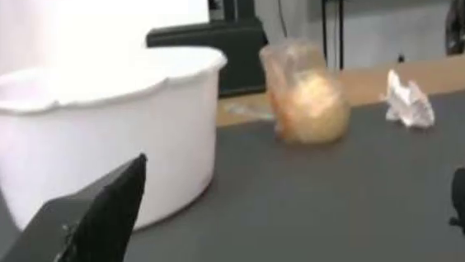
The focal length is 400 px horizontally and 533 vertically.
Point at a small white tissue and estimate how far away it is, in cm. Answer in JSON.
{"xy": [408, 103], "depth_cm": 47.5}
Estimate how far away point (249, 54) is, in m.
0.715
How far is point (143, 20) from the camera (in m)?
0.797
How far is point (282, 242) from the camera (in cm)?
30.2
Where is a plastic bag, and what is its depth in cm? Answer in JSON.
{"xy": [309, 103], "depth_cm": 44.4}
